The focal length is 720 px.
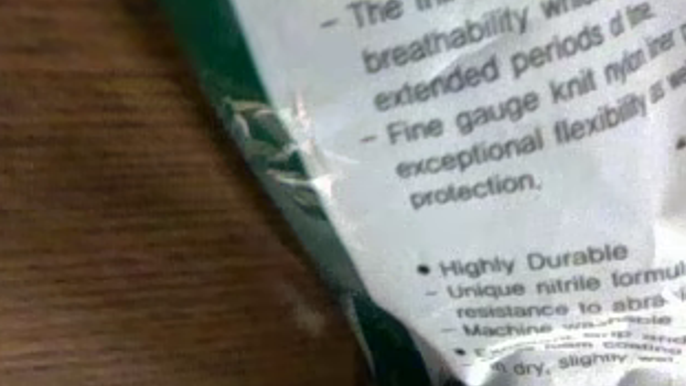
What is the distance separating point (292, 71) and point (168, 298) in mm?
30

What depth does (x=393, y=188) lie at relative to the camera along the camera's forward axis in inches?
3.32

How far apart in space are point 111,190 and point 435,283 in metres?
0.04

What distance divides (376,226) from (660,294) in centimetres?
4.0

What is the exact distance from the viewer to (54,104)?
75 mm

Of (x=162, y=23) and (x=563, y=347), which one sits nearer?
(x=162, y=23)

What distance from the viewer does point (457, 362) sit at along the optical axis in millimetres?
95

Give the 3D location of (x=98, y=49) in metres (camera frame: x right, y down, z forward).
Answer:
(-0.025, -0.015, 0.075)

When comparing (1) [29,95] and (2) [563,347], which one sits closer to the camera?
(1) [29,95]

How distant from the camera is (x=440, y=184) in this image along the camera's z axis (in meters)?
0.08

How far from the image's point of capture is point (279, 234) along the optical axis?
8.7 cm

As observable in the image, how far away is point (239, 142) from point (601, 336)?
2.15 inches

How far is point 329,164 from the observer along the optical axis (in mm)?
83

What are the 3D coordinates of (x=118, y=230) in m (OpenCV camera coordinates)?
(-0.025, 0.004, 0.081)

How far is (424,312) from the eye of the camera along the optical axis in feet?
0.30

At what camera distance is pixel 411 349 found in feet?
0.31

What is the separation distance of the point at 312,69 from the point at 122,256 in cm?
3.0

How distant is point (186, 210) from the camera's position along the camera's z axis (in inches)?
3.24

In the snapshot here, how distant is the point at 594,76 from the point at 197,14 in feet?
0.15

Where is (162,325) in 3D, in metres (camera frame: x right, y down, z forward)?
(-0.021, 0.016, 0.086)
